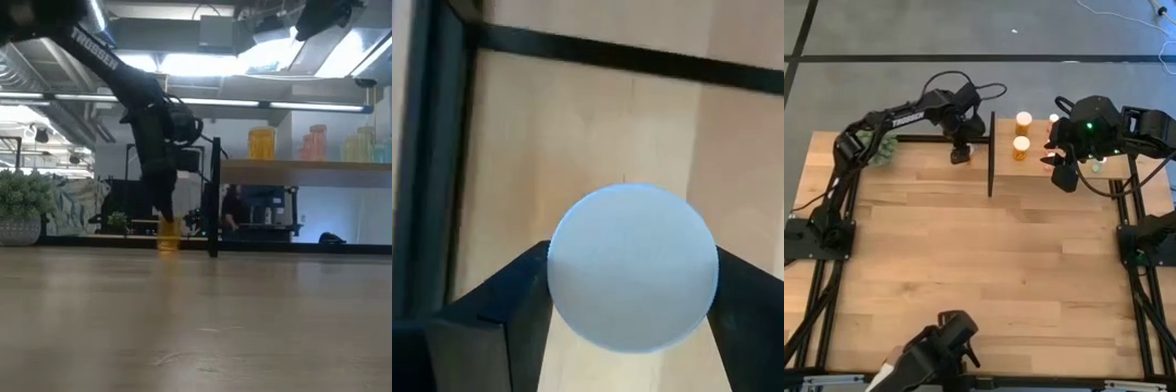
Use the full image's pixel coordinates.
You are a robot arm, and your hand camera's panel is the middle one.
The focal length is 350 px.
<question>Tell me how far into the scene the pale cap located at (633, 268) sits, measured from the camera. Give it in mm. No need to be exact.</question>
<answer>92 millimetres.</answer>
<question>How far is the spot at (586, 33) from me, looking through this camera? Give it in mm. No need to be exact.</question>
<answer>155 millimetres.</answer>
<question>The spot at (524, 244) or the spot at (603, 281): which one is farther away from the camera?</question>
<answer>The spot at (524, 244).</answer>
